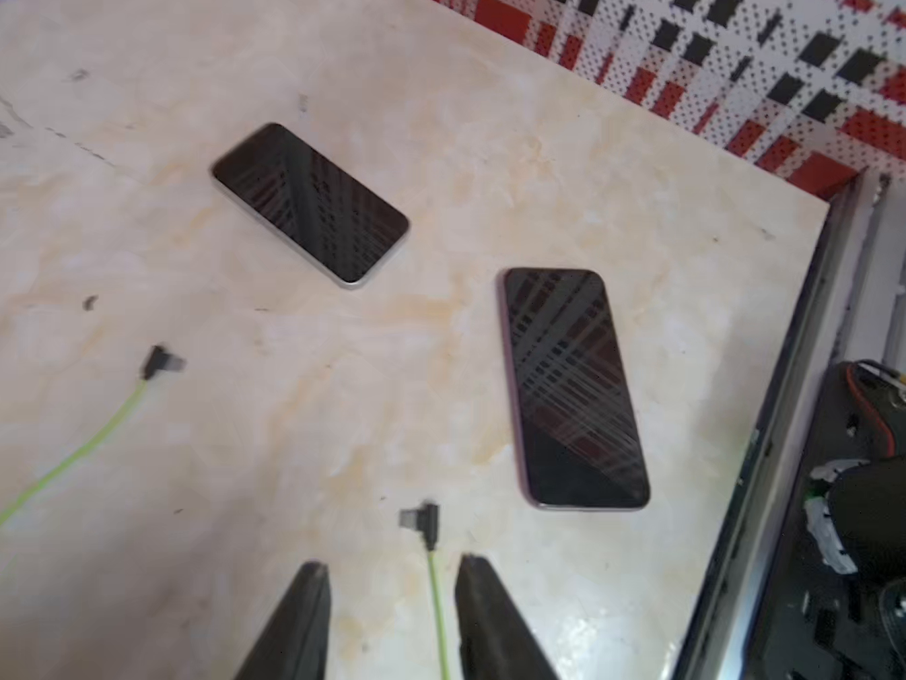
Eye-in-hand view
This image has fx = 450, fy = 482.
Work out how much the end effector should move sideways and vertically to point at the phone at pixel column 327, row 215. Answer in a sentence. Lining the jaws up with the phone at pixel column 327, row 215 requires a translation of 4.6 cm to the left and 0.7 cm up.
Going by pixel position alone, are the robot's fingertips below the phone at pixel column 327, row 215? Yes.
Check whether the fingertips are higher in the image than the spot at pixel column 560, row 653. Yes.
